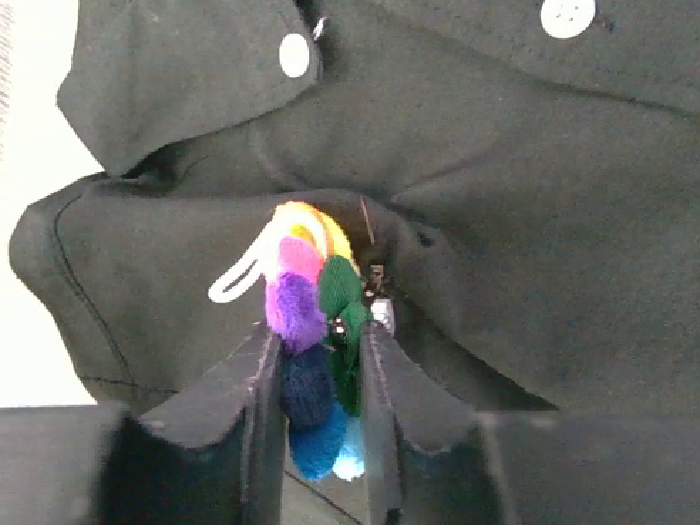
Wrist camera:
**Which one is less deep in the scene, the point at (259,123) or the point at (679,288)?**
the point at (679,288)

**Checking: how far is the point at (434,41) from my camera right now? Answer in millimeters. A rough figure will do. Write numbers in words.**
one hundred forty-six millimetres

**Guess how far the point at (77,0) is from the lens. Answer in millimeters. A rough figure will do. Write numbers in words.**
two hundred nine millimetres

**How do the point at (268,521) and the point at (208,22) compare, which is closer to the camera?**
the point at (268,521)

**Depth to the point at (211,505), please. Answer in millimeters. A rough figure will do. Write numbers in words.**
sixty millimetres

